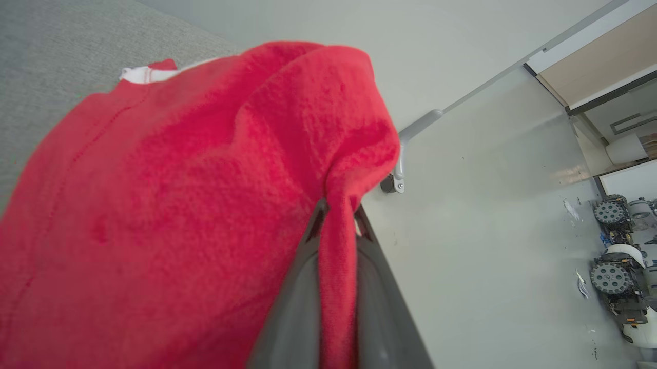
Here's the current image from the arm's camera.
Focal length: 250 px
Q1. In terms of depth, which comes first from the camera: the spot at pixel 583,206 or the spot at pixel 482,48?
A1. spot at pixel 482,48

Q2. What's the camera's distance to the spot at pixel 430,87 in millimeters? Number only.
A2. 654

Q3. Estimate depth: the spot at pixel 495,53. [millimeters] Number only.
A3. 553

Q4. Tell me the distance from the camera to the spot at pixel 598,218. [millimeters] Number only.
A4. 2179

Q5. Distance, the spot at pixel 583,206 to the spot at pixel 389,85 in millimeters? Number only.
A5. 2459

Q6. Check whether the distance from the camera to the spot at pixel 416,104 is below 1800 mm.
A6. Yes

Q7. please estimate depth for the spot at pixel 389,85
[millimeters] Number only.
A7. 650

